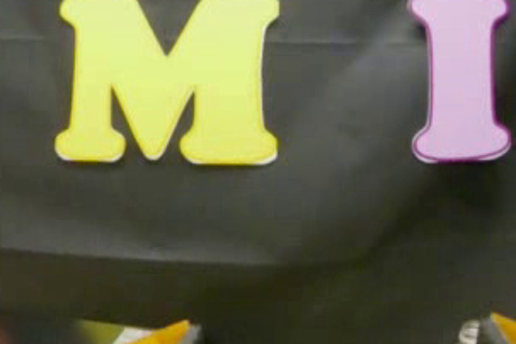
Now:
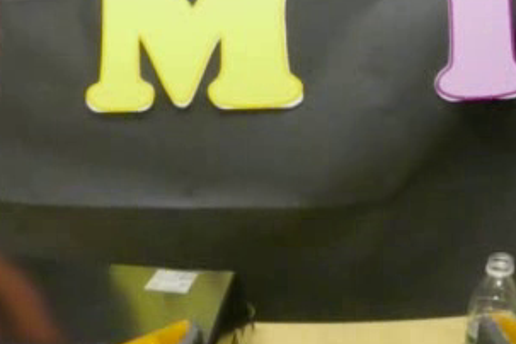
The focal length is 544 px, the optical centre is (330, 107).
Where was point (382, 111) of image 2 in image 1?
[357, 171]
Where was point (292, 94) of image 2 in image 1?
[265, 151]
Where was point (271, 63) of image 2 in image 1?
[246, 118]
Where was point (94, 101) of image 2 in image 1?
[63, 148]
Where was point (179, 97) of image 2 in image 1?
[151, 149]
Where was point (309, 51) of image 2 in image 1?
[284, 108]
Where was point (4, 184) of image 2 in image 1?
out of view
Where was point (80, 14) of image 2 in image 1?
[52, 57]
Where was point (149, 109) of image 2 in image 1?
[119, 160]
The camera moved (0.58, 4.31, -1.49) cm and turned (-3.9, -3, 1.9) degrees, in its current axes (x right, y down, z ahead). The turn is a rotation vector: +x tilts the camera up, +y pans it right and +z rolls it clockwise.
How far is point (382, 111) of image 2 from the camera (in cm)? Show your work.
Match in image 1: (357, 171)
Lens distortion: too large to triangulate
Depth ~ 82.7 cm
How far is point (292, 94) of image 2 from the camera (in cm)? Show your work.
Match in image 1: (265, 151)
Lens distortion: too large to triangulate
Depth ~ 83.2 cm
